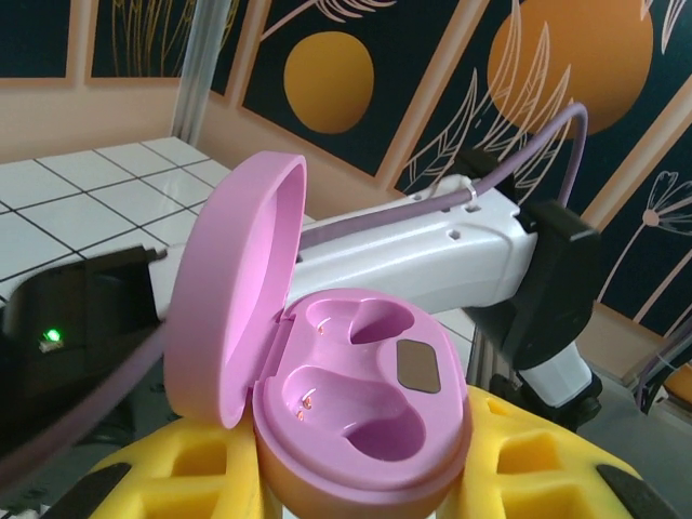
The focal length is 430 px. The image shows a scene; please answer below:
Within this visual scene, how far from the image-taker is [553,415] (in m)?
0.45

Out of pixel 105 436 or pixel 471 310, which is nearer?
pixel 105 436

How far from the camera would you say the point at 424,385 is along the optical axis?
79 mm

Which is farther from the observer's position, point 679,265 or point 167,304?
point 679,265

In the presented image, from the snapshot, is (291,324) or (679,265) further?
(679,265)

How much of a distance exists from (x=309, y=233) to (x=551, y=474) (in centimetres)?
15.3

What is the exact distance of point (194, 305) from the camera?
0.06m

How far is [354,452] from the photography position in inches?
2.60

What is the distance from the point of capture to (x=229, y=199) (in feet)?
0.23

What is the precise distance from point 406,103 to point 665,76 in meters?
0.38

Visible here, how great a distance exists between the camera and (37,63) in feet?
1.87

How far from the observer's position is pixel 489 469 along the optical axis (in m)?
0.06

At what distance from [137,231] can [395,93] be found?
19.01 inches

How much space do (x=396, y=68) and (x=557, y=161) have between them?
1.031 ft

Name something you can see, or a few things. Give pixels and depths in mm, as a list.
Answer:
- open case (362, 422): 78 mm

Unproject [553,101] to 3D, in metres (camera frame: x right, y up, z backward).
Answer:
(0.333, 0.256, -0.676)

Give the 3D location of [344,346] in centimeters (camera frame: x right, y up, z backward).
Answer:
(0.0, -1.8, -8.9)

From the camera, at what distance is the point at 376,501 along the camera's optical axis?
0.06m
